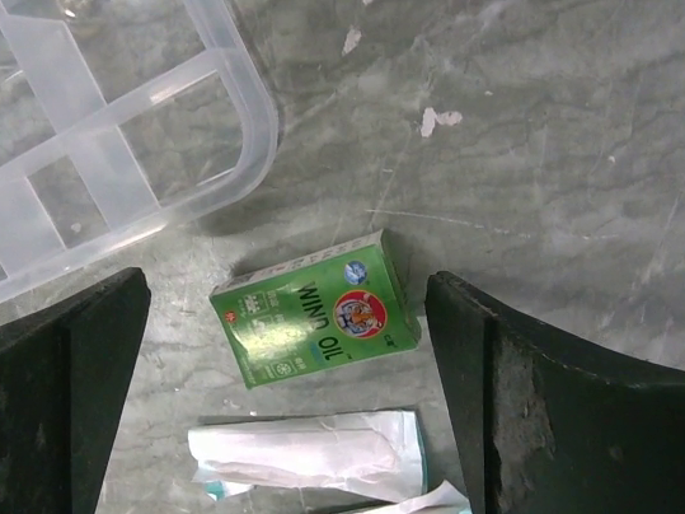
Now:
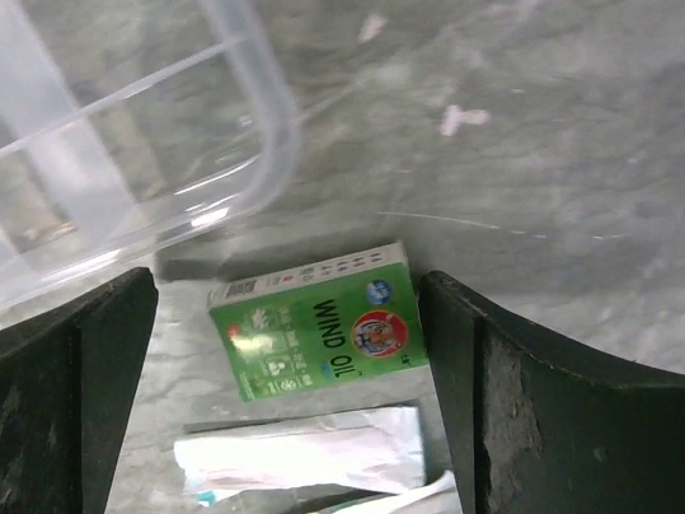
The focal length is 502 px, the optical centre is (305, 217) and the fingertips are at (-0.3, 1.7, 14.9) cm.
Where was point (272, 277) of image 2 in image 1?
[269, 269]
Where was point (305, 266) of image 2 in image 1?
[298, 258]
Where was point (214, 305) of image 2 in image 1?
[215, 294]
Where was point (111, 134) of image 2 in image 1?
[139, 140]
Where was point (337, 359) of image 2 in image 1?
[324, 341]
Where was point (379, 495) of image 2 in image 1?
[379, 504]
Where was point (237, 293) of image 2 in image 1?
[236, 283]
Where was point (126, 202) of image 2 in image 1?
[149, 199]
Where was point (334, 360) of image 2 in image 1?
[322, 342]
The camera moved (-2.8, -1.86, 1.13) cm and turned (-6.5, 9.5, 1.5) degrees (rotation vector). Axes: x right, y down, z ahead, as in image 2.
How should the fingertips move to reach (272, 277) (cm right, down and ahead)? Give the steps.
In image 1: (269, 269)
Lens distortion: small
Without the rotation = (269, 269) rotated by (6.5, -9.5, -1.5) degrees = (185, 214)
Disparity in x = 185 - 272 = -87 px
Pixels from centre = 185 - 305 = -120 px
Depth = (focal length × move right - pixels from centre × move ahead) / disparity = (502 × (-2.8) - (-120) × 1.13) / (-87) = (-1405.6 - (-135.6)) / (-87) = -1270 / (-87) = 14.6 cm
Right of the camera = (x - centre x) × depth / focal length = (272 - 305) × 14.6 / 502 = -1.0 cm
Down from the camera = (y - centre y) × depth / focal length = (277 - 217) × 14.6 / 502 = 1.7 cm
From the fingertips = (right, down, depth) - fingertips = (-1.0, 1.7, 14.6) - (-0.3, 1.7, 14.9) = (-0.7, 0.0, -0.3) cm
If I closed now, would that point be between the fingertips? yes
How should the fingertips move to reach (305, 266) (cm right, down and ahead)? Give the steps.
In image 1: (298, 258)
Lens distortion: small
Without the rotation = (298, 258) rotated by (6.5, -9.5, -1.5) degrees = (214, 202)
Disparity in x = 214 - 305 = -91 px
Pixels from centre = 214 - 305 = -91 px
Depth = (focal length × move right - pixels from centre × move ahead) / disparity = (502 × (-2.8) - (-91) × 1.13) / (-91) = (-1405.6 - (-102.83)) / (-91) = -1302.77 / (-91) = 14.3 cm
Right of the camera = (x - centre x) × depth / focal length = (305 - 305) × 14.3 / 502 = 0.0 cm
Down from the camera = (y - centre y) × depth / focal length = (266 - 217) × 14.3 / 502 = 1.4 cm
From the fingertips = (right, down, depth) - fingertips = (0.0, 1.4, 14.3) - (-0.3, 1.7, 14.9) = (0.3, -0.3, -0.6) cm
If I closed now, would that point be between the fingertips? yes
